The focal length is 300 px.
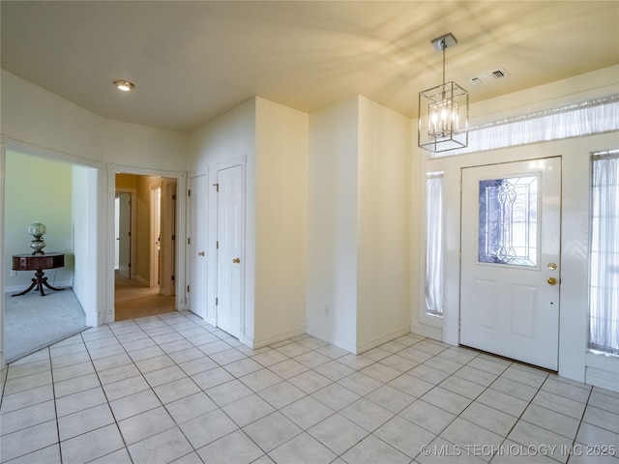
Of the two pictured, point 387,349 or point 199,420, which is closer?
point 199,420

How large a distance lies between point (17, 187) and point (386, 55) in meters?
7.34

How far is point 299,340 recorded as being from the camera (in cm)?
373

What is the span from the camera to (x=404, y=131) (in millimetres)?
3975

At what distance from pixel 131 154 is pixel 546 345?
560 cm

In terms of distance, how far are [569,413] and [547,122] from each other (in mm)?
2597

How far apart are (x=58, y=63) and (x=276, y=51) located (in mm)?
2006

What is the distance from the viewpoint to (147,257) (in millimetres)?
6840

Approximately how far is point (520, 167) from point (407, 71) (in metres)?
1.57

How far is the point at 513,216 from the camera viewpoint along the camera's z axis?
10.6 feet

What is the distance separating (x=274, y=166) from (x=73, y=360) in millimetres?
2937

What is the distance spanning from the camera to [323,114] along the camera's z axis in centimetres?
372

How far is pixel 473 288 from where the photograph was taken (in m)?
3.50

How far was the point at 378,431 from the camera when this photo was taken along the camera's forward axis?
2.10 m

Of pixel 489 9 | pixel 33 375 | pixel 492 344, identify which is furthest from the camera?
pixel 492 344

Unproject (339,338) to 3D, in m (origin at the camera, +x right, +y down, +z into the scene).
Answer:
(0.35, 1.24, 3.53)

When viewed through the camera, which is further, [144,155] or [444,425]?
[144,155]

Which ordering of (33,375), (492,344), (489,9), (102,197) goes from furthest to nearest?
(102,197), (492,344), (33,375), (489,9)

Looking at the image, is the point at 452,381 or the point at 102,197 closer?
the point at 452,381

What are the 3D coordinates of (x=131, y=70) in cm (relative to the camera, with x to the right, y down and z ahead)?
(-168, -152, 286)

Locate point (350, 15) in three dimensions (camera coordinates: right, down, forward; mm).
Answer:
(281, -1476, 2078)

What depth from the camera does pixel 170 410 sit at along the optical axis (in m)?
2.31

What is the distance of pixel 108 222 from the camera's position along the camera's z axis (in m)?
4.18
